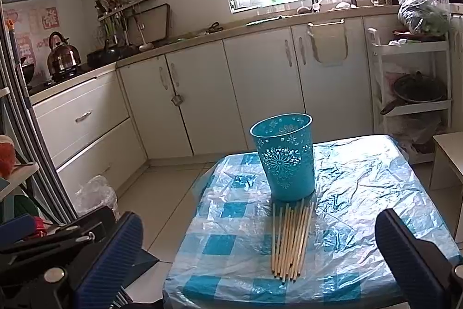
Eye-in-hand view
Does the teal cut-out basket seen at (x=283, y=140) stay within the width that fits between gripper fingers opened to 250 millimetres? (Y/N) Y
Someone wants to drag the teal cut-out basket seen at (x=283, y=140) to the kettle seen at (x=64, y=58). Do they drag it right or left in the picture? Left
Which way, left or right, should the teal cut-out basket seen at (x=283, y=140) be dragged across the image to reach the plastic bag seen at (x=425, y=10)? Right
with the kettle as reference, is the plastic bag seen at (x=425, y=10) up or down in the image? Up
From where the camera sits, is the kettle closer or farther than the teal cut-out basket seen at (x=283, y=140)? Farther
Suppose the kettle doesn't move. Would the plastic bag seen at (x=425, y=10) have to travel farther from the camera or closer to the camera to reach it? Farther
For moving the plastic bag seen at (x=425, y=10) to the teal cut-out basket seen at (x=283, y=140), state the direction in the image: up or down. Down
